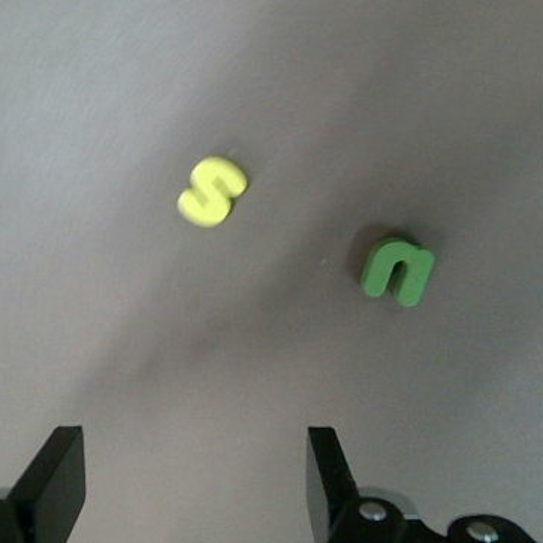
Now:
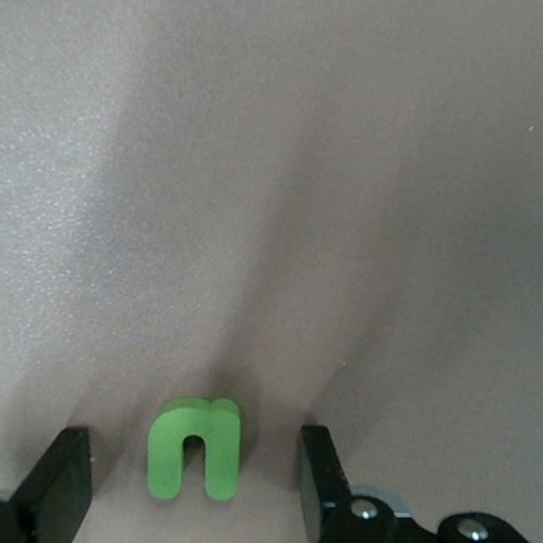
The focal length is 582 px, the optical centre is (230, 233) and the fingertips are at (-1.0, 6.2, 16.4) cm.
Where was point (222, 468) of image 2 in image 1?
[412, 287]
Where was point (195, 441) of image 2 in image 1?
[402, 265]
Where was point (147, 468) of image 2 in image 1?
[367, 275]
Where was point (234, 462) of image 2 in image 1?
[421, 285]
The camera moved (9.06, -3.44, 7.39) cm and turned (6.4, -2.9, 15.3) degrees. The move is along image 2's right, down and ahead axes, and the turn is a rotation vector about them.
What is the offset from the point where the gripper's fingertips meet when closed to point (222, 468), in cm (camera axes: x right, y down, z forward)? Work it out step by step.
In image 1: (412, 287)
Lens distortion: small
Corrected for the turn = (412, 287) rotated by (-6.4, 2.9, -15.3) degrees = (464, 298)
Parallax in x = 464 - 222 = 242 px
Pixels from centre = 464 - 230 = 234 px
Depth = (focal length × move right - pixels from centre × move ahead) / parallax = (582 × 9.06 - 234 × 7.39) / 242 = (5272.92 - 1729.26) / 242 = 3543.66 / 242 = 14.6 cm
Right of the camera = (x - centre x) × depth / focal length = (222 - 230) × 14.6 / 582 = -0.2 cm
Down from the camera = (y - centre y) × depth / focal length = (468 - 233) × 14.6 / 582 = 5.9 cm
Offset = (right, down, depth) - fingertips = (-0.2, 5.9, 14.6) - (-1.0, 6.2, 16.4) = (0.8, -0.3, -1.8) cm
If I closed now, would that point be between the fingertips? yes
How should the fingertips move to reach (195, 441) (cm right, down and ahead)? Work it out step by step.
In image 1: (402, 265)
Lens distortion: small
Corrected for the turn = (402, 265) rotated by (-6.4, 2.9, -15.3) degrees = (447, 279)
Parallax in x = 447 - 195 = 252 px
Pixels from centre = 447 - 230 = 217 px
Depth = (focal length × move right - pixels from centre × move ahead) / parallax = (582 × 9.06 - 217 × 7.39) / 252 = (5272.92 - 1603.63) / 252 = 3669.29 / 252 = 14.6 cm
Right of the camera = (x - centre x) × depth / focal length = (195 - 230) × 14.6 / 582 = -0.9 cm
Down from the camera = (y - centre y) × depth / focal length = (441 - 233) × 14.6 / 582 = 5.2 cm
Offset = (right, down, depth) - fingertips = (-0.9, 5.2, 14.6) - (-1.0, 6.2, 16.4) = (0.1, -1.0, -1.8) cm
If I closed now, would that point be between the fingertips? maybe
